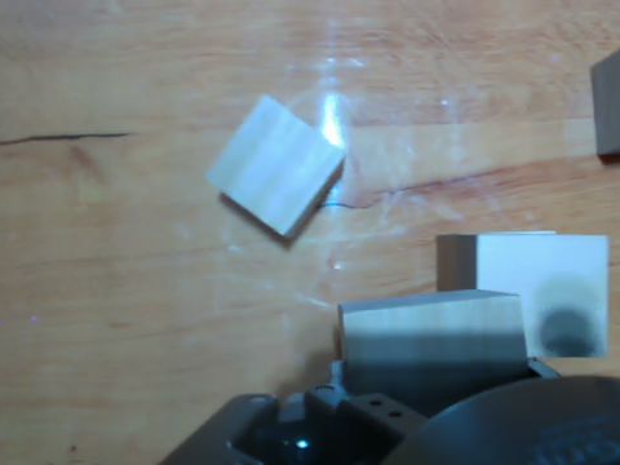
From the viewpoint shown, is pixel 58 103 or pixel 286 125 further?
pixel 58 103

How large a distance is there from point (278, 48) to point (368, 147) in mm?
91

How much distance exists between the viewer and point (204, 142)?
0.397 m

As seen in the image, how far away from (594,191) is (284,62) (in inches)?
8.91

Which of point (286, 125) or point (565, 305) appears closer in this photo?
point (565, 305)

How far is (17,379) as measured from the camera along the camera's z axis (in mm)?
398

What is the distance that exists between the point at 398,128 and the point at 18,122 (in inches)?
10.01

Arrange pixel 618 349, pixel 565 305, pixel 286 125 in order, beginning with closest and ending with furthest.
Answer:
1. pixel 565 305
2. pixel 286 125
3. pixel 618 349

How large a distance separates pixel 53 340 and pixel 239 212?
15.0 centimetres

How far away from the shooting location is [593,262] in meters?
0.270

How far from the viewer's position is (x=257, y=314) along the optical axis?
0.394 meters

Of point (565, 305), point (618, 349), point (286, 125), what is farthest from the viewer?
point (618, 349)

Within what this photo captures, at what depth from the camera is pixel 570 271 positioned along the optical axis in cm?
27.1

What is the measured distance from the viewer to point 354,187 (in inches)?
15.47

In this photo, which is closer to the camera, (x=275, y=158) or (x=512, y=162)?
(x=275, y=158)

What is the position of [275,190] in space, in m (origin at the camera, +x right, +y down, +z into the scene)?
(-0.020, -0.024, 0.336)

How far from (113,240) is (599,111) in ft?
1.098

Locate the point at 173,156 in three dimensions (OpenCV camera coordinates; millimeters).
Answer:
(-91, -51, 397)

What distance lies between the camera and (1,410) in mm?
397

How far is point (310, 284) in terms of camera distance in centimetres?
39.3

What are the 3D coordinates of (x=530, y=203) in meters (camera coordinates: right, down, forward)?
(0.149, -0.020, 0.389)

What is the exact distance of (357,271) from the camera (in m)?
0.392

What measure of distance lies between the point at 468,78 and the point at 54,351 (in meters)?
0.332
